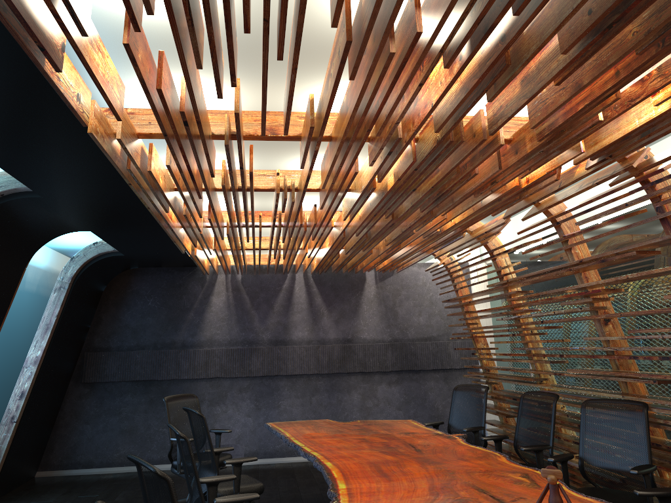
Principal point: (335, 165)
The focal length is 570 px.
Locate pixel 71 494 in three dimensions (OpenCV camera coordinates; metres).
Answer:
(-3.38, 4.22, 7.35)

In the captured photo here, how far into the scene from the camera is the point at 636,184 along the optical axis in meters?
6.06

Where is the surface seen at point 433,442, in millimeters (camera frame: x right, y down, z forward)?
(929, 2629, 5449)

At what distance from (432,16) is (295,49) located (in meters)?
0.58

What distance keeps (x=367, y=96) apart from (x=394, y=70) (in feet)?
1.03

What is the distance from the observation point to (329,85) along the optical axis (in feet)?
9.53

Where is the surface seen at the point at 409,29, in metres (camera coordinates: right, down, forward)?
(0.31, -0.57, 2.43)

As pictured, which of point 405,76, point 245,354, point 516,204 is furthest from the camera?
point 245,354

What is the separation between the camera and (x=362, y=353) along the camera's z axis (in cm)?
960

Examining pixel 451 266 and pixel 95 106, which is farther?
pixel 451 266

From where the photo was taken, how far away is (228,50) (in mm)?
2396

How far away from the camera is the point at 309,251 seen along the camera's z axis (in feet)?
25.7

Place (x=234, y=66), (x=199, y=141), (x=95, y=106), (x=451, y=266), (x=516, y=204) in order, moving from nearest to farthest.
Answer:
(x=234, y=66) < (x=95, y=106) < (x=199, y=141) < (x=516, y=204) < (x=451, y=266)

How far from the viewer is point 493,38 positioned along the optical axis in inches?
102

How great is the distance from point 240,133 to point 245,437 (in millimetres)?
7258

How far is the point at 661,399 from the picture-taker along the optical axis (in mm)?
4478

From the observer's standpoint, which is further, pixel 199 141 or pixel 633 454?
pixel 633 454

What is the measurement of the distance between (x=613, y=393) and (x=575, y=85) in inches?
136

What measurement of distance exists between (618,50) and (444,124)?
3.34 ft

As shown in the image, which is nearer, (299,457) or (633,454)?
(633,454)

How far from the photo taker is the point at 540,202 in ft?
18.0

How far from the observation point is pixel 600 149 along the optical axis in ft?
12.7

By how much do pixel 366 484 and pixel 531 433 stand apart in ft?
7.88
